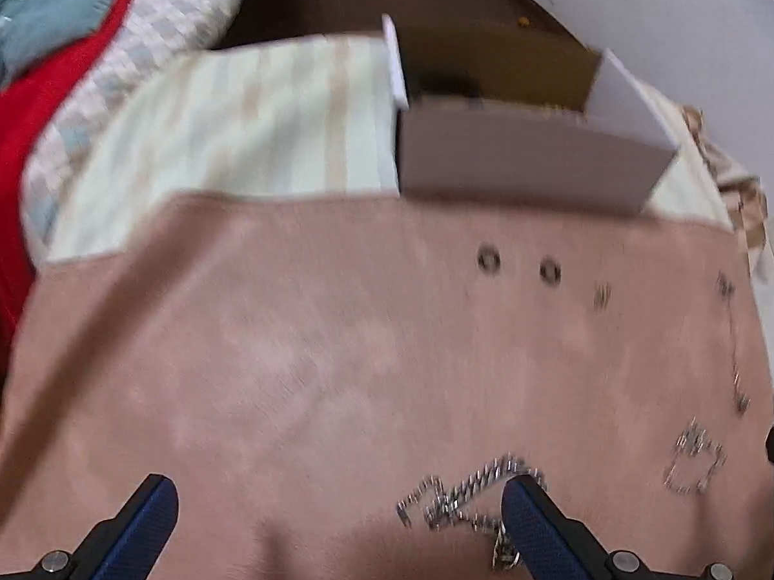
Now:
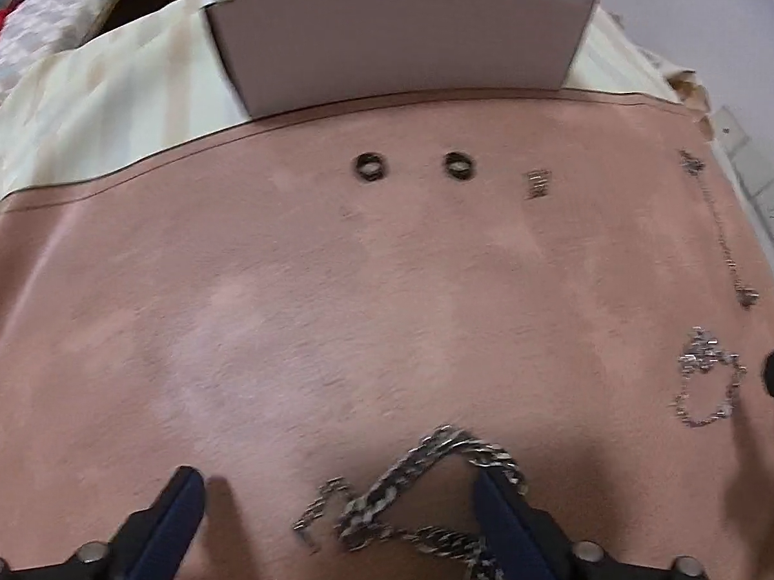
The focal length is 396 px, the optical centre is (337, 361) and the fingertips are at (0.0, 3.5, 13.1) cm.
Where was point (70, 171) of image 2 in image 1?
[239, 188]
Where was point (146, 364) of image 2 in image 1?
[294, 371]
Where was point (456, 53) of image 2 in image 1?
[566, 178]
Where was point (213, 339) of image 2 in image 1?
[355, 364]
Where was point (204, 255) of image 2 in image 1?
[357, 298]
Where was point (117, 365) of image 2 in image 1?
[267, 366]
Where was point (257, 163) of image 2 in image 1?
[402, 232]
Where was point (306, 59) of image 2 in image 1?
[458, 160]
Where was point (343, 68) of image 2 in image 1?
[482, 171]
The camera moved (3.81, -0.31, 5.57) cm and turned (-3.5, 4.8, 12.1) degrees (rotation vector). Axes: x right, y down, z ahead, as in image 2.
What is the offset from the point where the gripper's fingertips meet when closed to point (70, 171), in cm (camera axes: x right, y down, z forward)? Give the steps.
In image 1: (239, 188)
Lens distortion: too large to triangulate
Depth ≈ 16.1 cm
Right of the camera ≈ -14.5 cm
Down from the camera ≈ -10.4 cm
From the fingertips = (right, down, depth) − fingertips = (-14.5, -10.4, 16.1) − (0.0, 3.5, 13.1) = (-14.5, -13.9, 3.0) cm
Between the fingers? no
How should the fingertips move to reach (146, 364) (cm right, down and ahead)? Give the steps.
In image 1: (294, 371)
Lens distortion: too large to triangulate
Depth ≈ 13.8 cm
Right of the camera ≈ -7.3 cm
Down from the camera ≈ 0.1 cm
From the fingertips = (right, down, depth) − fingertips = (-7.3, 0.1, 13.8) − (0.0, 3.5, 13.1) = (-7.3, -3.4, 0.7) cm
Between the fingers? no
